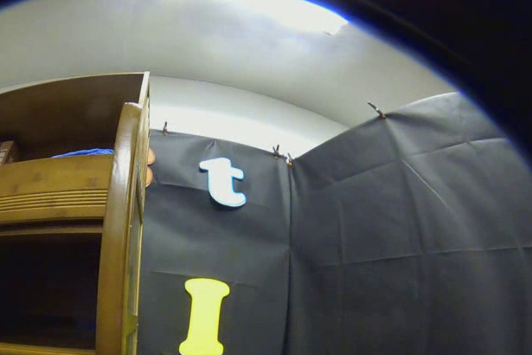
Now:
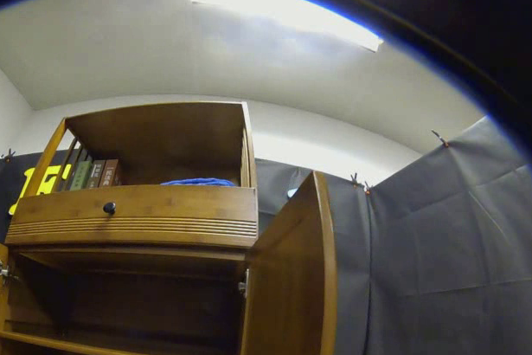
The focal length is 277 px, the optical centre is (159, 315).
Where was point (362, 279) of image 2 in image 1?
[281, 250]
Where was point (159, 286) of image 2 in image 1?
[50, 269]
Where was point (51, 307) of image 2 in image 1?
out of view
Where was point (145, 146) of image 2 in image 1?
[43, 124]
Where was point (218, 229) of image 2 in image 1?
[84, 201]
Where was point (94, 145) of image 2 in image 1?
out of view
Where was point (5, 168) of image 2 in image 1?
out of view
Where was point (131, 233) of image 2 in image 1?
out of view
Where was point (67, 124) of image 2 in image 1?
out of view
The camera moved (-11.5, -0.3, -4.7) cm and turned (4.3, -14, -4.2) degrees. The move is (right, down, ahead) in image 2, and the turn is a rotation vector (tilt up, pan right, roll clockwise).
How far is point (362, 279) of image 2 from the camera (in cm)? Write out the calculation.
Match in image 1: (281, 250)
Lens distortion: too large to triangulate
Depth ≈ 96.9 cm
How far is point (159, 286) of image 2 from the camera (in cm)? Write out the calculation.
Match in image 1: (50, 269)
Lens distortion: too large to triangulate
Depth ≈ 86.3 cm
